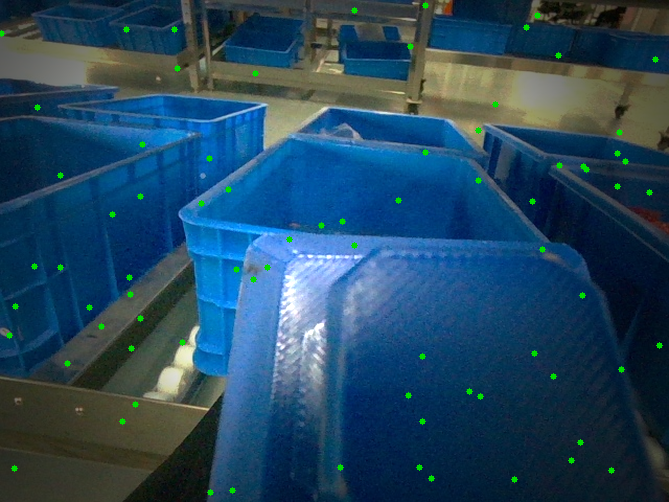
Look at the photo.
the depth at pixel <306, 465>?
0.068 metres.

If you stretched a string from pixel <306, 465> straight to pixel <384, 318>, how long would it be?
0.029 metres.

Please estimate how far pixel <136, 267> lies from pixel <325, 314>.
0.524 metres.

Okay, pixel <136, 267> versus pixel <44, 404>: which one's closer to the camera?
Pixel <44, 404>.

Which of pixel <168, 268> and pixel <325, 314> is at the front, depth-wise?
Pixel <325, 314>.

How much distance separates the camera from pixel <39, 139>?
0.722 metres.

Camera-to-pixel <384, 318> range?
0.082 metres.

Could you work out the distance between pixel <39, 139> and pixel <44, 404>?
0.559 metres.

